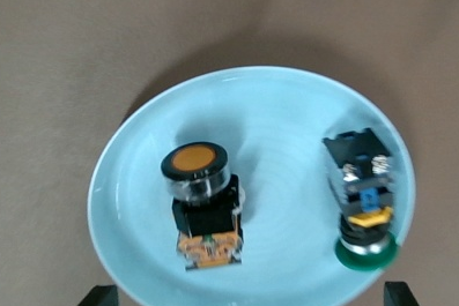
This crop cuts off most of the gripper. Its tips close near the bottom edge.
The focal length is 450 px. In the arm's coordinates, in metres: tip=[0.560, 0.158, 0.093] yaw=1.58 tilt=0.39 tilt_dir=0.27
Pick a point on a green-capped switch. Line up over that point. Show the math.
Green-capped switch: at (363, 196)
Going straight down, the gripper lands at: (243, 149)
Gap right in the image ≈ 0.061 m
Gap up in the image ≈ -0.013 m
Image right, in the arm's axes = (cos(yaw), sin(yaw)) = (cos(1.58), sin(1.58)) = (-0.009, 1.000)
Image up, in the arm's axes = (-sin(yaw), cos(yaw)) = (-1.000, -0.009)
Move = gap right × image right + gap up × image up = 0.061 × (-0.009, 1.000) + (-0.013) × (-1.000, -0.009) = (0.012, 0.061) m
New position = tip + move = (0.560, 0.158) + (0.012, 0.061) = (0.572, 0.219) m
Length of the move = √(0.012² + 0.061²) = 0.062 m
Lined up already (within 0.02 m)? 0.062 ≥ 0.02, so no
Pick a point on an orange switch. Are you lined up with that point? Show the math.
Orange switch: at (204, 204)
Going straight down, the gripper lands at: (243, 149)
Gap right in the image ≈ -0.022 m
Gap up in the image ≈ -0.013 m
Image right, in the arm's axes = (cos(yaw), sin(yaw)) = (cos(1.58), sin(1.58)) = (-0.009, 1.000)
Image up, in the arm's axes = (-sin(yaw), cos(yaw)) = (-1.000, -0.009)
Move = gap right × image right + gap up × image up = -0.022 × (-0.009, 1.000) + (-0.013) × (-1.000, -0.009) = (0.013, -0.022) m
New position = tip + move = (0.560, 0.158) + (0.013, -0.022) = (0.573, 0.136) m
Length of the move = √(0.013² + (-0.022)²) = 0.026 m
Lined up (within 0.02 m)? 0.026 ≥ 0.02, so no
